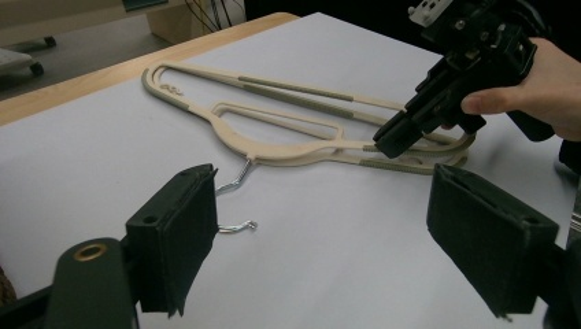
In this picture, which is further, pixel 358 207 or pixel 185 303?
pixel 358 207

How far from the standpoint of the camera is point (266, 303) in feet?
0.666

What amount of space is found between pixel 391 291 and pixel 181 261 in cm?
18.6

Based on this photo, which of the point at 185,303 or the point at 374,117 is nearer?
the point at 185,303

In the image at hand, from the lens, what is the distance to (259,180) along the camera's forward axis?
0.928ft

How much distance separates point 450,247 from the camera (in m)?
0.088

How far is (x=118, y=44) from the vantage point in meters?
1.746

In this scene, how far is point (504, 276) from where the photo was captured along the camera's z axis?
69mm

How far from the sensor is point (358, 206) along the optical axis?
267 millimetres

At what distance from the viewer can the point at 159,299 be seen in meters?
0.069

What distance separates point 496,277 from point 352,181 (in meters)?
0.217

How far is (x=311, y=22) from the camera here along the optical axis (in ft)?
1.913

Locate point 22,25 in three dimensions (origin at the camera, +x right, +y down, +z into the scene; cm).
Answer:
(-94.8, -49.2, 104.9)

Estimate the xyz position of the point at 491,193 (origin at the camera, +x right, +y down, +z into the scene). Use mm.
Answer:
(52, 8, 76)

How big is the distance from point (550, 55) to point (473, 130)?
0.241 ft

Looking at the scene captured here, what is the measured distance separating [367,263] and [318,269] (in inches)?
1.54

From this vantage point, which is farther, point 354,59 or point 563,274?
point 354,59

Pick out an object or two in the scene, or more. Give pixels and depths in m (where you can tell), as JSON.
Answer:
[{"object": "cream plastic clothes hanger", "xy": [274, 126]}, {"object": "white-covered table", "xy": [84, 156], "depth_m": 0.291}]
